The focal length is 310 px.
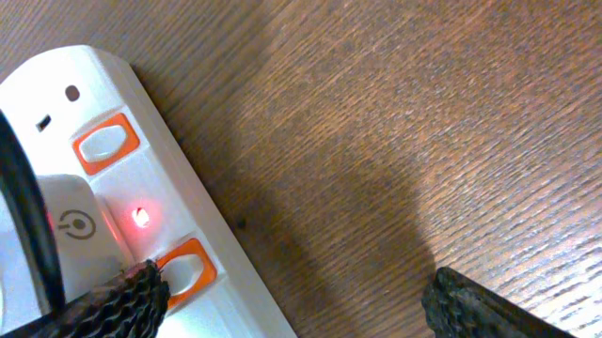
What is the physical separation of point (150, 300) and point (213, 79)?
0.085 meters

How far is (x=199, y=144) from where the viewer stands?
12.7cm

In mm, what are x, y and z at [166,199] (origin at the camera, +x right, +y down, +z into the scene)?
(-45, 11, 103)

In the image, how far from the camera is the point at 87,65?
0.116 m

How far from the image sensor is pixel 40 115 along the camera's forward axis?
0.119 metres

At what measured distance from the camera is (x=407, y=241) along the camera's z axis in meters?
0.103

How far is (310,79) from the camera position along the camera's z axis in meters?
0.115

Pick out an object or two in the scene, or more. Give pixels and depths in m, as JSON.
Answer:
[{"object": "orange-framed switch", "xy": [184, 268], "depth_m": 0.099}, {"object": "socket", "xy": [114, 188], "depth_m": 0.106}, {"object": "red light", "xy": [141, 218], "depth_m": 0.103}]

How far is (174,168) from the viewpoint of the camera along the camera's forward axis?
11.0 cm

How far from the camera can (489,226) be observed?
3.79 inches

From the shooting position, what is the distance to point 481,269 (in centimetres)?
9.7

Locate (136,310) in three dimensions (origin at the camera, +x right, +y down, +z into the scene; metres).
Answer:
(-0.043, 0.038, 0.080)

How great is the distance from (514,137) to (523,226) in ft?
0.091

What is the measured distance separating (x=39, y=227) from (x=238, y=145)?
69mm

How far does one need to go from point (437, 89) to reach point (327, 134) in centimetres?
4.0

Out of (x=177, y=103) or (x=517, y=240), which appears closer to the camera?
(x=517, y=240)

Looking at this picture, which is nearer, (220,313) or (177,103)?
(220,313)
